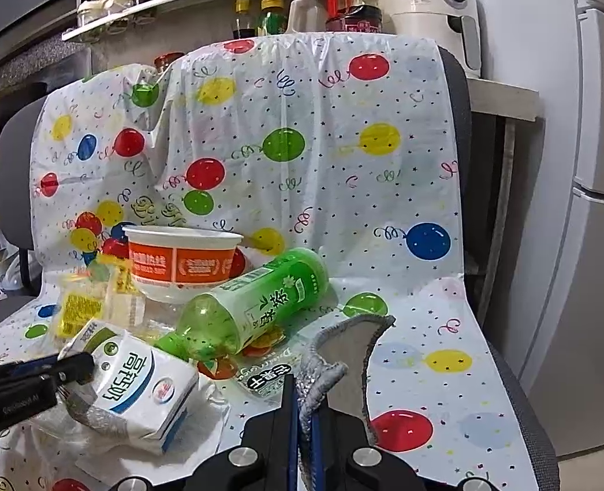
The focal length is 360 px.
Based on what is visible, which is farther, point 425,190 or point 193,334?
point 425,190

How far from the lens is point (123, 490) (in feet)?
0.180

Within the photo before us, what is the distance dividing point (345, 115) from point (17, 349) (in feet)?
1.723

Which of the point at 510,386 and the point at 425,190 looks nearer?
the point at 510,386

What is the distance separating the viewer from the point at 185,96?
428mm

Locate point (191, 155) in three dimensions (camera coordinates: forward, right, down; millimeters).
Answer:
(436, -140, -120)

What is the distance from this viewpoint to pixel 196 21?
31.97 inches

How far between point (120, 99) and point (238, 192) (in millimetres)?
222

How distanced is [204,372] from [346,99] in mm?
355

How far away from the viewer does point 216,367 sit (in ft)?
1.051

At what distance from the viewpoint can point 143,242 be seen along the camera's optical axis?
0.346m

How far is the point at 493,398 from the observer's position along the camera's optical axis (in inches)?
9.66

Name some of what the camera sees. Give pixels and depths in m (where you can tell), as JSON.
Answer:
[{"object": "grey chair", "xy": [511, 395], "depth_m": 0.247}, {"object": "milk carton", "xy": [137, 388], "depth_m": 0.224}, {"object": "balloon-print plastic sheet", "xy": [327, 134], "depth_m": 0.425}, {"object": "green bottle", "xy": [258, 302], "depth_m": 0.332}, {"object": "grey cloth", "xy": [343, 365]}, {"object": "orange-banded paper bowl", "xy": [182, 262], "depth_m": 0.356}]

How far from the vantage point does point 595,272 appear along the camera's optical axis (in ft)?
1.279

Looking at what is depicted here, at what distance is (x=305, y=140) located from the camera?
432 mm

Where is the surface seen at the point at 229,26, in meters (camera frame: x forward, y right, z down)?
(0.813, -0.189, -0.596)

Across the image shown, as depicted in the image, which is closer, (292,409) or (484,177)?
(292,409)

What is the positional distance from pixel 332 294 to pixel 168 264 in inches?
7.78
